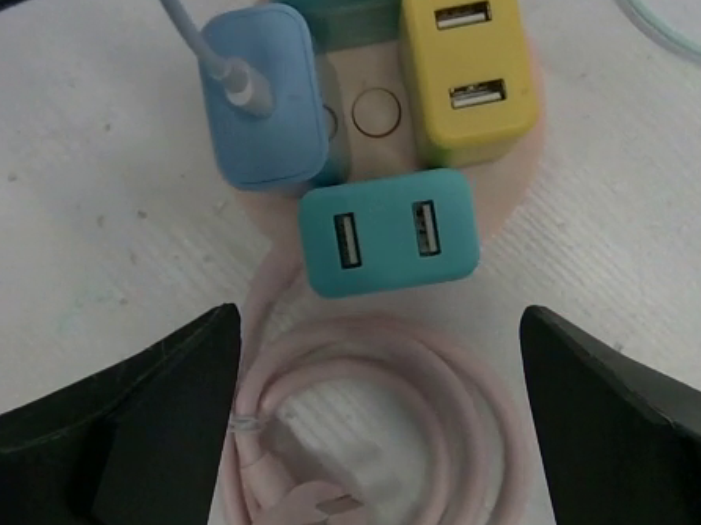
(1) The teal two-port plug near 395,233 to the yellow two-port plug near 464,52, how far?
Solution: ~1.7 inches
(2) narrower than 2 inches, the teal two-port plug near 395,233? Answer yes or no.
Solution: yes
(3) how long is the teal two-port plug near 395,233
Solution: ~1.6 inches
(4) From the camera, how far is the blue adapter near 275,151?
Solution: ~5.6 inches
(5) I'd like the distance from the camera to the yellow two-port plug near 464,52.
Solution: ~5.4 inches
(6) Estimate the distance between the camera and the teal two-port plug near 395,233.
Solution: ~5.5 inches
